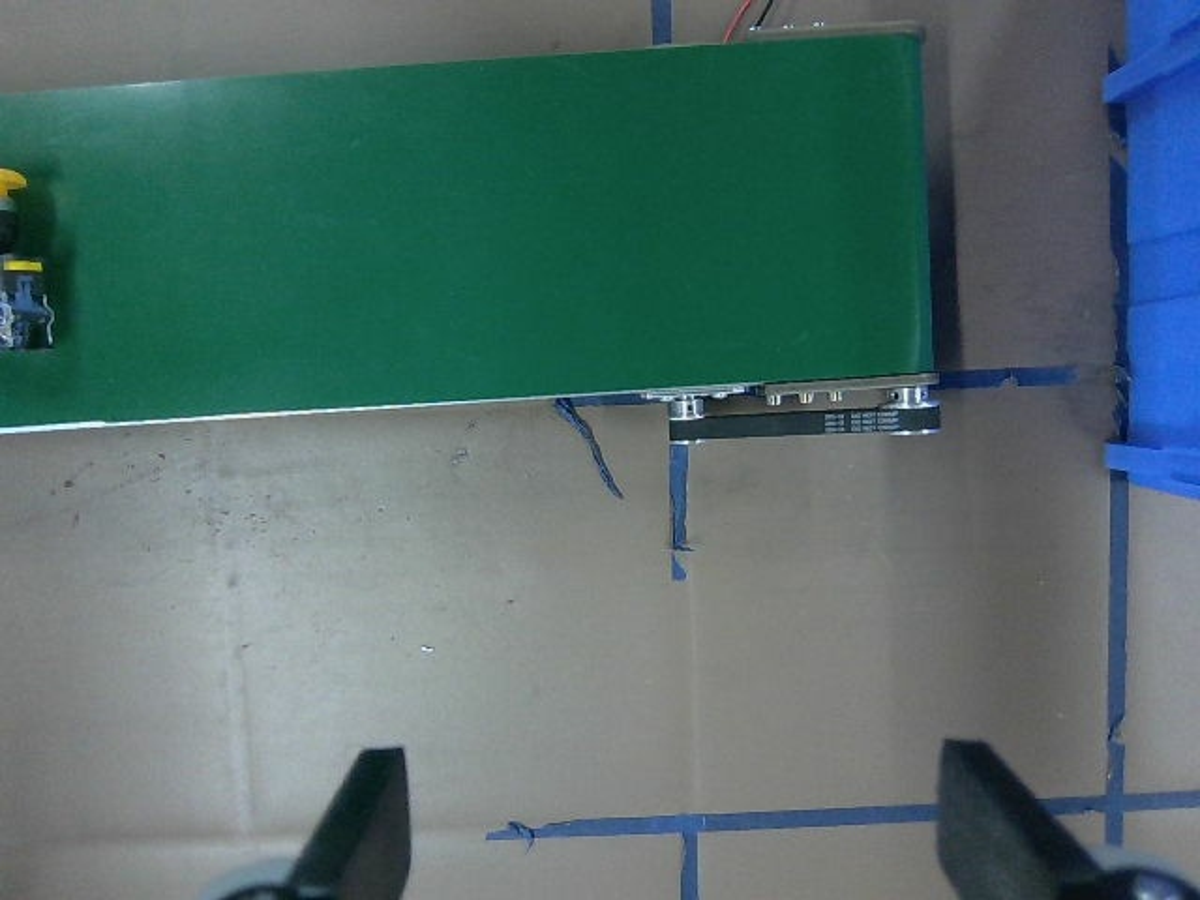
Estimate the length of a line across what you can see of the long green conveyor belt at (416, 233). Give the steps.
Actual size ≈ 39.6 cm
Opposite edges: (44, 256), (922, 202)
Size in the image = sqrt((922 - 44)^2 + (256 - 202)^2) = 880 px
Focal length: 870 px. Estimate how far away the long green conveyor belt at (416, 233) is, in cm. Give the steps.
Depth = focal length * actual size / size in the image = 870 * 39.6 / 880 = 39.1 cm
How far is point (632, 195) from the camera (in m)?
0.39
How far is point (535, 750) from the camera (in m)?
0.48
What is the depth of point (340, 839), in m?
0.12
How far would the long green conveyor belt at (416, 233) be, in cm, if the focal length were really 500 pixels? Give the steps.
Depth = focal length * actual size / size in the image = 500 * 39.6 / 880 = 22.5 cm
